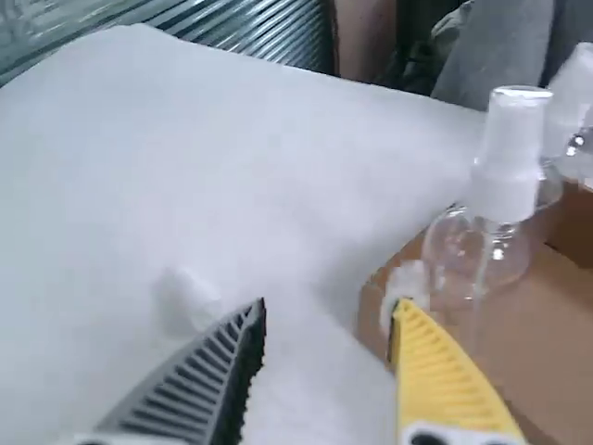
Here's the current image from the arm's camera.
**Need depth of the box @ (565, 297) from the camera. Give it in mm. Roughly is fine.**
241

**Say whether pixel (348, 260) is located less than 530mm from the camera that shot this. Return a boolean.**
true

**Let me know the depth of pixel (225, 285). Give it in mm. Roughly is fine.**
242

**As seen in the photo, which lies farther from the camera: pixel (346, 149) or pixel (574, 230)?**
pixel (346, 149)

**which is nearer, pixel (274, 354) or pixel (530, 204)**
pixel (530, 204)

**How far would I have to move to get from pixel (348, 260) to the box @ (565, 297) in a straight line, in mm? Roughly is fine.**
125

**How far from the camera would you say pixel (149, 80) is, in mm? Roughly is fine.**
386

